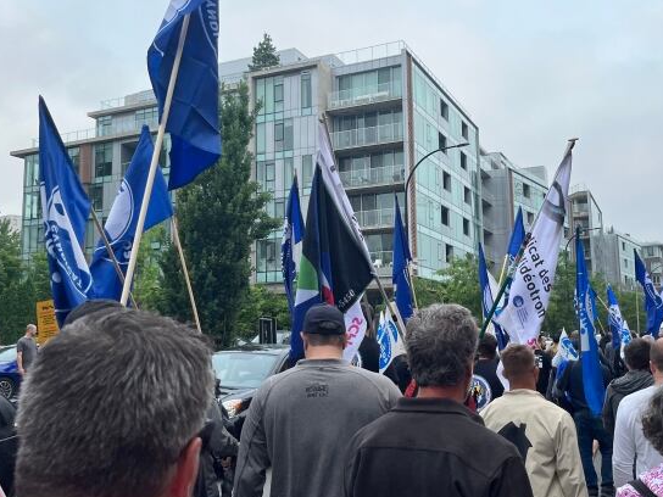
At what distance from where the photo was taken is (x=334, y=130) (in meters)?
58.6

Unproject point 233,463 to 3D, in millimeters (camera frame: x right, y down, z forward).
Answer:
(-583, 1277, 4923)

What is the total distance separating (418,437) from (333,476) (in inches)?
45.3

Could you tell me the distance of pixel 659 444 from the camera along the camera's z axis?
10.1 feet

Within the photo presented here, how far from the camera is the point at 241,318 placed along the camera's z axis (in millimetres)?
37895

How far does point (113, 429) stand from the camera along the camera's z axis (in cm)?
137

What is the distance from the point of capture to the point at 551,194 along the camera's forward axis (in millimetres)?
7420

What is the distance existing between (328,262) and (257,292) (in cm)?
3485

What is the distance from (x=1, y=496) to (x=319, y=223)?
5.00 metres

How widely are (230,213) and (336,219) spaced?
2241cm

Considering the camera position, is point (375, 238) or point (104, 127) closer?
point (375, 238)

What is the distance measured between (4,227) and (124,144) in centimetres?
2318

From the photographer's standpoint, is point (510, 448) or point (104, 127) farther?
point (104, 127)

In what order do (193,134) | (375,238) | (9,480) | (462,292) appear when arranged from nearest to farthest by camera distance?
(9,480) → (193,134) → (462,292) → (375,238)

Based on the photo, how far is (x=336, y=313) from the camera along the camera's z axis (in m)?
4.16

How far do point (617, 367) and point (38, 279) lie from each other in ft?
106

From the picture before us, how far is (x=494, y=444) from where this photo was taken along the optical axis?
2.70 m

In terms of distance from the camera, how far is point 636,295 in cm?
6281

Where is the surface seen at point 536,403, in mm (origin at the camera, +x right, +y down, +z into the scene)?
(1040, 787, 4204)

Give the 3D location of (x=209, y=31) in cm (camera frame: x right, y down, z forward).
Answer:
(-84, -150, 567)

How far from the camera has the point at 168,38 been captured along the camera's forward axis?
550 centimetres

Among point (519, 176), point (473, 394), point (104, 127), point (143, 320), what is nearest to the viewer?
point (143, 320)

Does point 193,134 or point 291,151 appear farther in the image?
point 291,151
